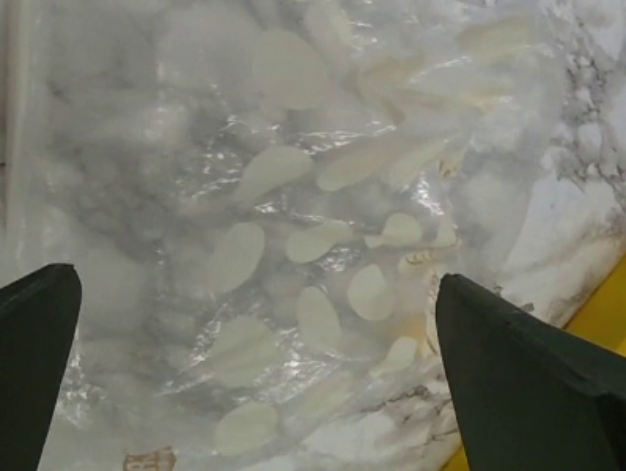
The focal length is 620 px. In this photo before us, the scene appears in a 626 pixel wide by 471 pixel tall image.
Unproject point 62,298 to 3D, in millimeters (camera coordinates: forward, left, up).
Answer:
(135, 56, -14)

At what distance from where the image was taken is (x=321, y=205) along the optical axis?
0.310 metres

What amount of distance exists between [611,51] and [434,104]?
212 mm

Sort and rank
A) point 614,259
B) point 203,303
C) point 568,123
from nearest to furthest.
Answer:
point 203,303 → point 568,123 → point 614,259

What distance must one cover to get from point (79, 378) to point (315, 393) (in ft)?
0.455

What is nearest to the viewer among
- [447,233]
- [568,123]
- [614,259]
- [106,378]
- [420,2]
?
[106,378]

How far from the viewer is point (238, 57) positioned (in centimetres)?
25.6

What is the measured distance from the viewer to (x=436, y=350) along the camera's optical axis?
0.407m

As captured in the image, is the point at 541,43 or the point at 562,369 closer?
the point at 562,369

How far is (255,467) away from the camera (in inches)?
12.77

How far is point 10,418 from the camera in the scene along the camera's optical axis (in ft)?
0.363

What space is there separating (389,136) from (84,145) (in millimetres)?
167

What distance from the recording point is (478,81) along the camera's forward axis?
0.373 metres

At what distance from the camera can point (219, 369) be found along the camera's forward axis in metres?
0.292

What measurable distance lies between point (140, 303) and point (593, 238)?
41.3 centimetres

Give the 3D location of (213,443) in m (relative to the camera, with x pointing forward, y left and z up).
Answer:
(0.301, 0.049, -0.101)

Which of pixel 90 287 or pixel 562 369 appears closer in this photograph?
pixel 562 369

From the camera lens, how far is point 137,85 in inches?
9.04

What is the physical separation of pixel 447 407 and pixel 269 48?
28.6 centimetres

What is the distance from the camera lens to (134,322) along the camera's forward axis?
254 mm

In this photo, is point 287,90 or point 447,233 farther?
point 447,233

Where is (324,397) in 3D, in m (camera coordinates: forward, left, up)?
(0.347, -0.006, -0.090)

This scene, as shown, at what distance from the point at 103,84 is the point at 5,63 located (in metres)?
0.035
